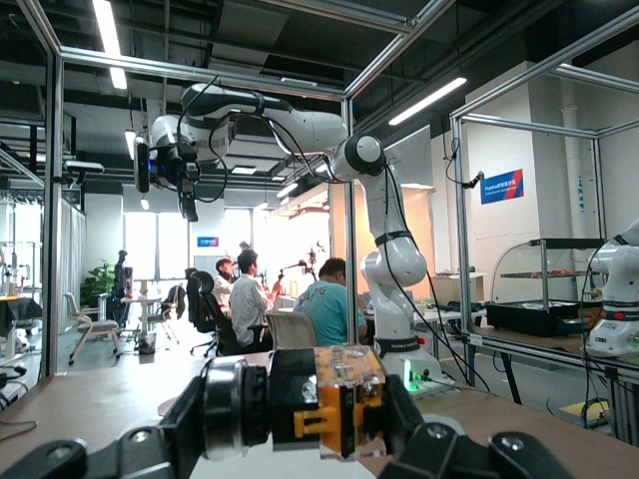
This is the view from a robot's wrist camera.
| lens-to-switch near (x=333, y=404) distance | 0.13 m |
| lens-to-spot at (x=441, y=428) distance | 0.11 m |
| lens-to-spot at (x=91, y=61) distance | 1.48 m |
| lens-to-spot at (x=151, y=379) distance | 1.26 m |
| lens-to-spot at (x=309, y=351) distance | 0.15 m |
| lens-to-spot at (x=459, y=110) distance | 1.63 m |
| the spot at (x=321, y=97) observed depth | 1.81 m |
